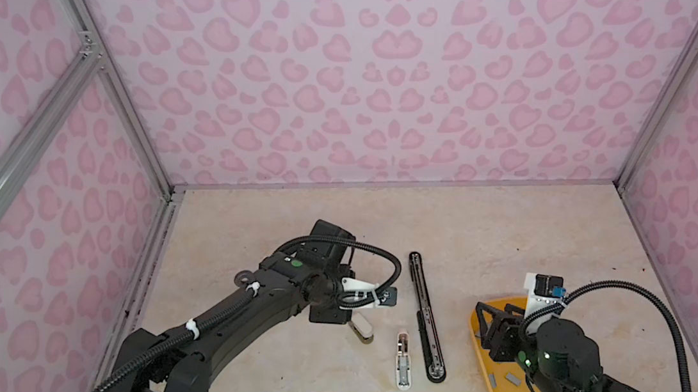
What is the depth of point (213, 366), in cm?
49.3
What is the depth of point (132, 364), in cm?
46.5
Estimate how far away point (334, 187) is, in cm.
124.8
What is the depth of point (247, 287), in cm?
57.0
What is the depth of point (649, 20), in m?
0.945
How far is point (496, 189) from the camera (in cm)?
123.2
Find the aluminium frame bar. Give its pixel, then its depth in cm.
(84, 59), 91.1 cm
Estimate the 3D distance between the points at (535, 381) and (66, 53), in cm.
98.3
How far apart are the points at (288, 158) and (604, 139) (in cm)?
78.2
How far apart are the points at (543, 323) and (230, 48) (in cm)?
79.7
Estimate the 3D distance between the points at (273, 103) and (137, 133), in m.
0.325
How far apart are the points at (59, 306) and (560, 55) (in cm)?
109.5
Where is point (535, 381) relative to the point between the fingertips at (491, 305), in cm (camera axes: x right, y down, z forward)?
2.5, 8.0, -14.2
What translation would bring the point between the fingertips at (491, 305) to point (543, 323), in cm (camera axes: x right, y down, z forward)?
2.2, -0.7, -17.9
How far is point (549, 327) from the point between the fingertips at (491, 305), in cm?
18.7
